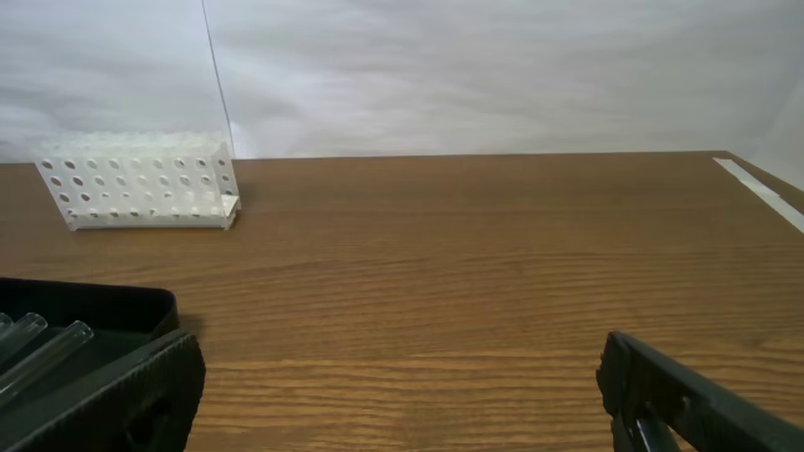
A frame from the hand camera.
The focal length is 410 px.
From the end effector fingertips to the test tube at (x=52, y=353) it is 341 mm.
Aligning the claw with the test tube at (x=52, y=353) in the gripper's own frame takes 265 mm to the left and 154 mm down.
